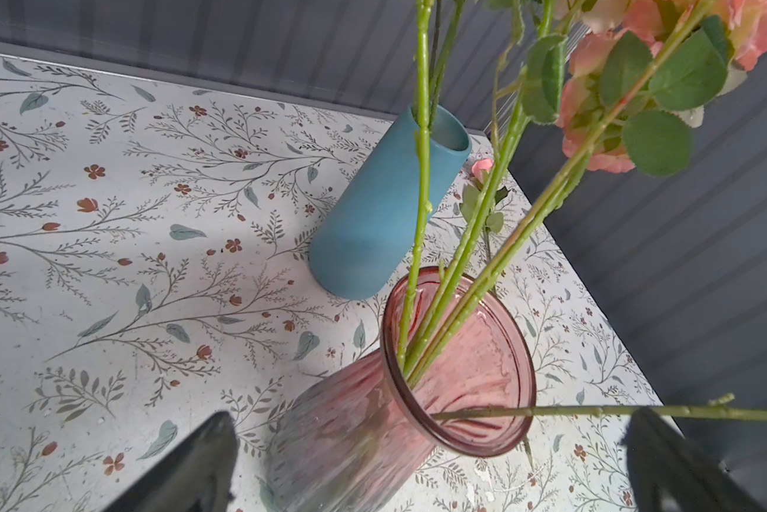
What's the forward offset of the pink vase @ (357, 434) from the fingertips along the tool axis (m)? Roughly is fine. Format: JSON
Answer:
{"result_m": 0.10}
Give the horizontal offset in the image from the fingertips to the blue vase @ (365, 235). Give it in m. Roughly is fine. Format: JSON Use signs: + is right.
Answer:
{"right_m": -0.06}
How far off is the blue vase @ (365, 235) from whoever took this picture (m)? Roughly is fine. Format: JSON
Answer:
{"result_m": 0.39}
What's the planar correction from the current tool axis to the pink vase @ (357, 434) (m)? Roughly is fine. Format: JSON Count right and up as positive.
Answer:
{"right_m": -0.04, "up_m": -0.14}
